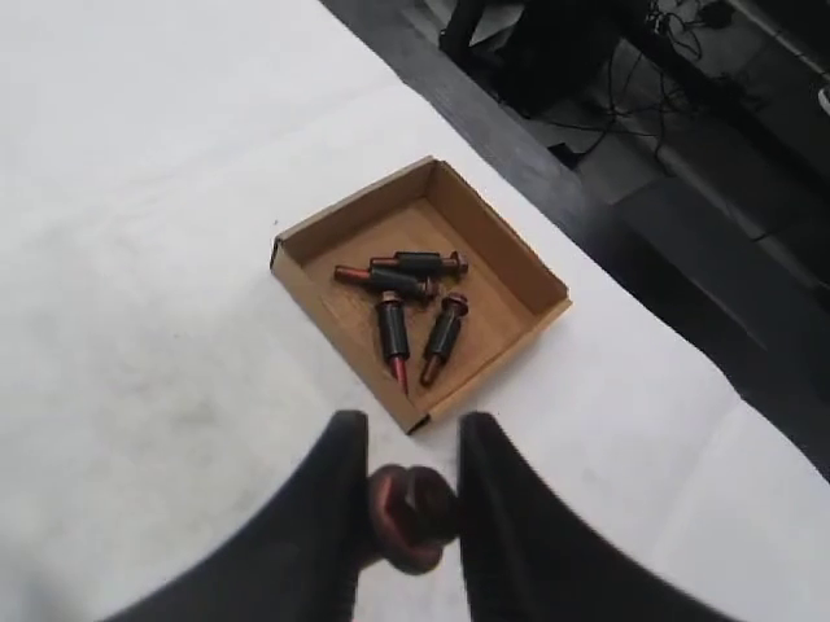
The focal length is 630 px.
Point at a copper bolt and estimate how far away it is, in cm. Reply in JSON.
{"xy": [409, 518], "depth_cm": 10.3}
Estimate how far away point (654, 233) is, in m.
1.063
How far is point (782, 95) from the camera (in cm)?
213.2
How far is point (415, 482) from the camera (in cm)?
10.6
